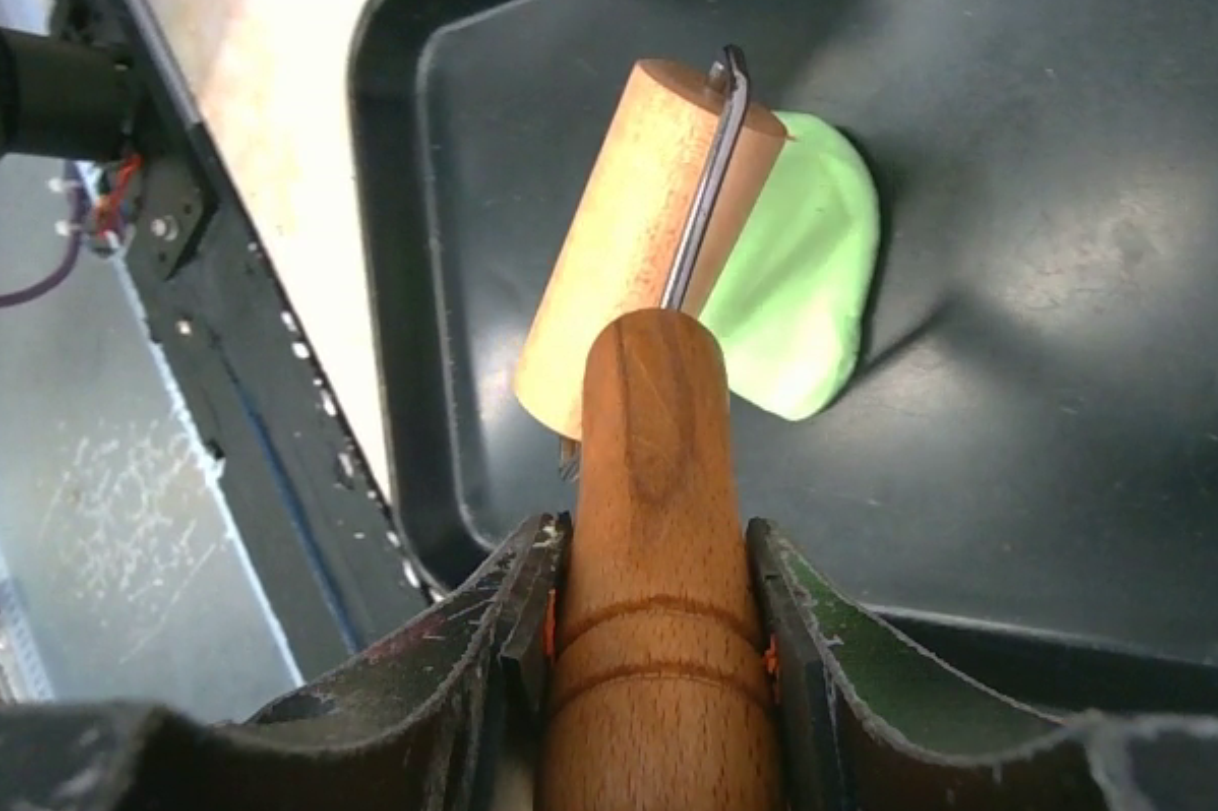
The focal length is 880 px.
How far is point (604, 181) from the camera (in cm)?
20.4
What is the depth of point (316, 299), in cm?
42.3
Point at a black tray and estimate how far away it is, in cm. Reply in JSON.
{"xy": [1145, 476], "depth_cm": 22.1}
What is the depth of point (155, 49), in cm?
48.1
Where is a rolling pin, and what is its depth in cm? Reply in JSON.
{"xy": [659, 805], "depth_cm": 9.1}
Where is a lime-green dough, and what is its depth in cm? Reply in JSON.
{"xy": [785, 303], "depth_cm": 26.2}
